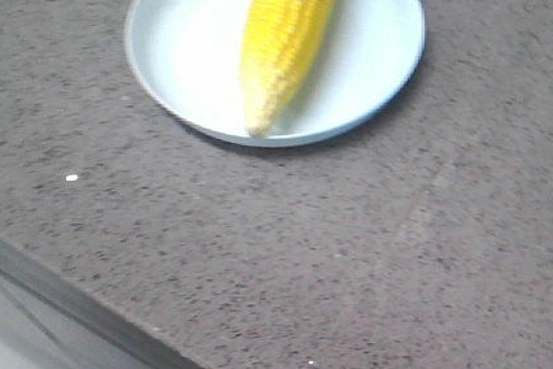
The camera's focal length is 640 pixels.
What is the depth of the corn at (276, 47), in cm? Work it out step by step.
True span ≈ 4.5 cm
Edge pixels: (241, 37), (316, 59)
Apparent span = √((316 − 241)² + (59 − 37)²) = 78 px
Depth = focal length × true span ÷ apparent span = 640 × 4.5 ÷ 78 = 36.9 cm
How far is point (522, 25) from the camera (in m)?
0.435
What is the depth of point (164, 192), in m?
0.365
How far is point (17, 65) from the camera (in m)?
0.408
